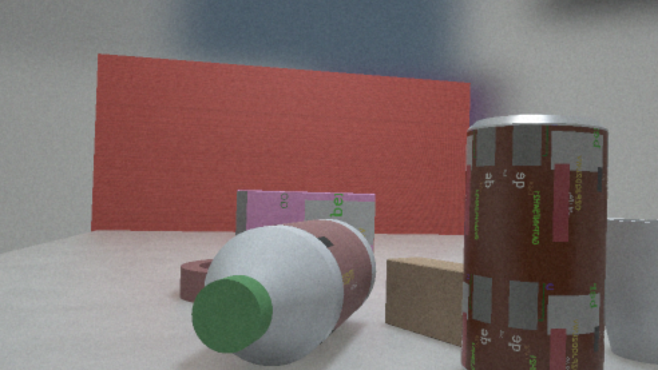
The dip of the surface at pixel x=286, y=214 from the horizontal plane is 90 degrees.
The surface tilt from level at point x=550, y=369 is 90 degrees.
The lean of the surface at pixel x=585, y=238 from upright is 0 degrees.
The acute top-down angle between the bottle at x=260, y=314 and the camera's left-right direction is 75 degrees.
